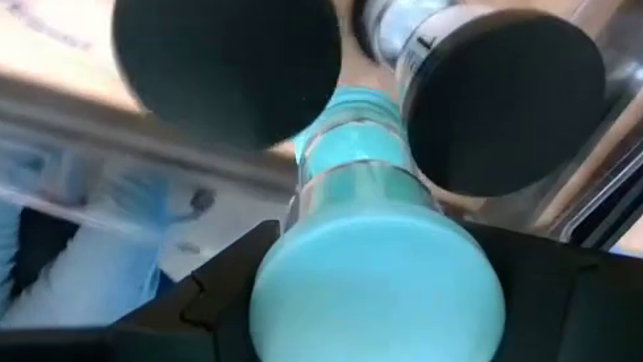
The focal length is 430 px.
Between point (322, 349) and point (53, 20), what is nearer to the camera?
point (322, 349)

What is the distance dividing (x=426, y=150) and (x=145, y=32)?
3.27 inches

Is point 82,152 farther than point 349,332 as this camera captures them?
Yes

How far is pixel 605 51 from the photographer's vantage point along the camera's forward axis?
0.194 metres

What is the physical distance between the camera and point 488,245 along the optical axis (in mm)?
82

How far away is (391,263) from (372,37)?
126 mm

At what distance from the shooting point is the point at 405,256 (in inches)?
2.68

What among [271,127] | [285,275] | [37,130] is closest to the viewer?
[285,275]

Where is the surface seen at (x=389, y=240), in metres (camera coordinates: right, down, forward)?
(0.011, 0.009, 0.068)

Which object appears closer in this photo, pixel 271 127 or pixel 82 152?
pixel 271 127

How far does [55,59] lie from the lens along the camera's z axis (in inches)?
7.38

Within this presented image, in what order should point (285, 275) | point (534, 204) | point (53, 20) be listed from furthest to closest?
point (534, 204)
point (53, 20)
point (285, 275)

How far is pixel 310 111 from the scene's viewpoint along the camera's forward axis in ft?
0.299

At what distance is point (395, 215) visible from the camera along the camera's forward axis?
0.067 m

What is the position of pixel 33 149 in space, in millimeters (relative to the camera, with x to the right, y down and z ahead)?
(-141, -15, 208)

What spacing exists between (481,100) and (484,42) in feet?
0.054

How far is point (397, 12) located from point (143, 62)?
105 millimetres

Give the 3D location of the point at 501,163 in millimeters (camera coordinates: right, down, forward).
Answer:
(56, -5, 132)

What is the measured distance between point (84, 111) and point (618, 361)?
217 millimetres

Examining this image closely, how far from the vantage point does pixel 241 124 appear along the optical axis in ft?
0.298

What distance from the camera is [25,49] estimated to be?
184 mm

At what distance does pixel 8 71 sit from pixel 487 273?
216 mm

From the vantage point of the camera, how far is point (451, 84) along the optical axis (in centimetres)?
11.8
